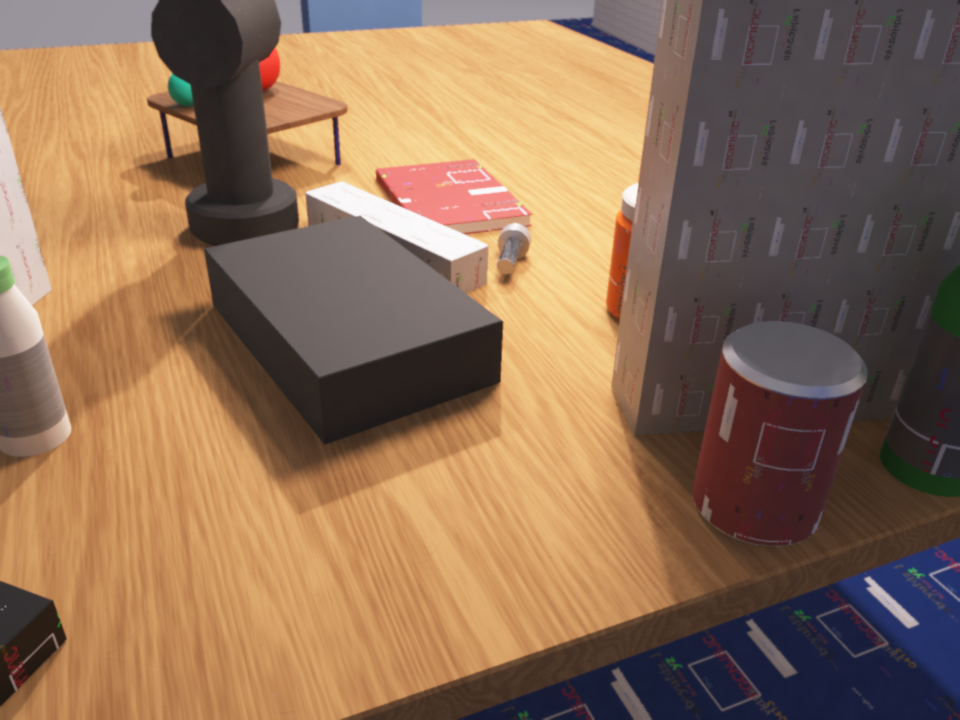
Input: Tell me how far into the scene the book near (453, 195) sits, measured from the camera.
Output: about 34.7 inches
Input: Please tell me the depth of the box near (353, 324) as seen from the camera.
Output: about 22.4 inches
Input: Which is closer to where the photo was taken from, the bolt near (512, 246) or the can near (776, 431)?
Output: the can
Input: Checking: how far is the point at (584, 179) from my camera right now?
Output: about 38.3 inches
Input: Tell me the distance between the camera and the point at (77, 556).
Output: about 17.9 inches
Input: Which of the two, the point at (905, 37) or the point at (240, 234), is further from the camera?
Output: the point at (240, 234)
